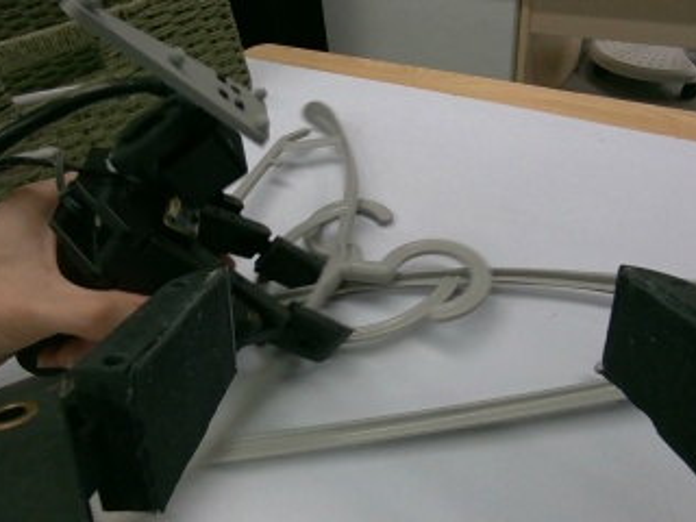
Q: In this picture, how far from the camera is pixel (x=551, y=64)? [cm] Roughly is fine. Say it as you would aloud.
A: One hundred fifty-seven centimetres
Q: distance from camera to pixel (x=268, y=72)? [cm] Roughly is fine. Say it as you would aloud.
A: Fifty-eight centimetres
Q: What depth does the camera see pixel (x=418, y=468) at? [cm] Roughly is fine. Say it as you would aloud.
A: Twenty centimetres
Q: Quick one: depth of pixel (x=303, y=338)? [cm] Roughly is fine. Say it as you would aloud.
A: Twenty-three centimetres
